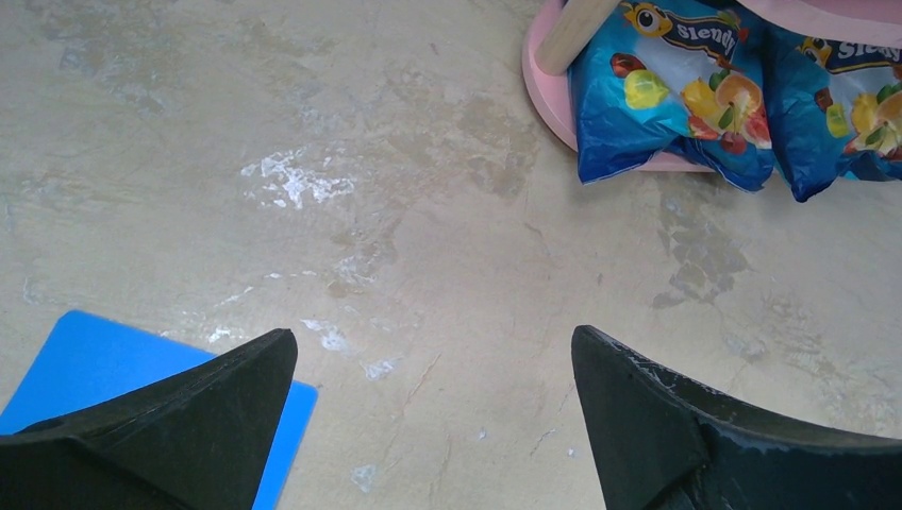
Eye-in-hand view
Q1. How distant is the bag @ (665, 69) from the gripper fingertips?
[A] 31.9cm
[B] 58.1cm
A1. [A] 31.9cm

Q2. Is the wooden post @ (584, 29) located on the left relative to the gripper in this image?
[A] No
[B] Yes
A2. [A] No

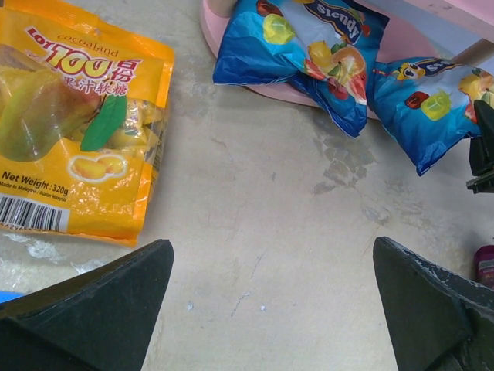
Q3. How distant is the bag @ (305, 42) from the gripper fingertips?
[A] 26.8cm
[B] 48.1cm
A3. [A] 26.8cm

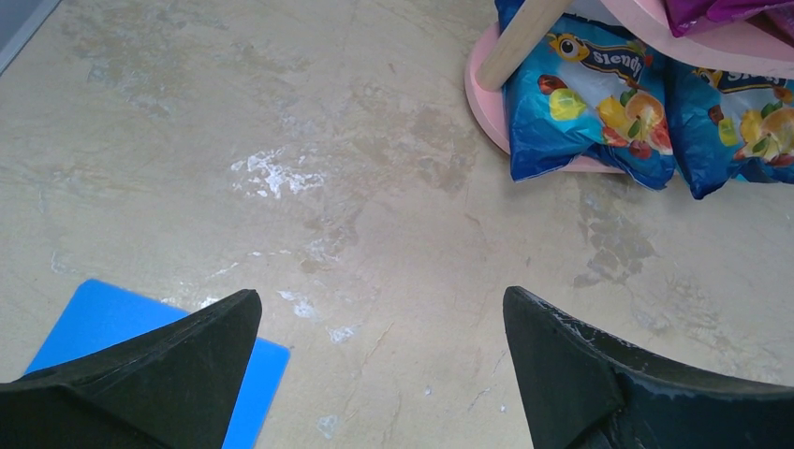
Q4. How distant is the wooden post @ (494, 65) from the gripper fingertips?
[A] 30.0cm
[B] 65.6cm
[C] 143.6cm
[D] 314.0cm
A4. [A] 30.0cm

